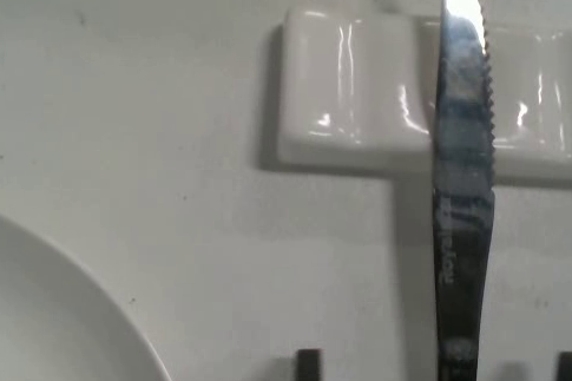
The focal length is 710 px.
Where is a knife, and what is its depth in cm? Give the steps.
Pixel: (464, 127)
Edge pixels: (434, 237), (491, 237)
Apparent size = 491 - 434 = 57 px
True size ≈ 1.5 cm
Depth = focal length · true size / apparent size = 710 · 1.5 / 57 = 18.7 cm
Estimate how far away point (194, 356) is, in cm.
19.7
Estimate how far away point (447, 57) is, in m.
0.188
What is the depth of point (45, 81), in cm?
19.8
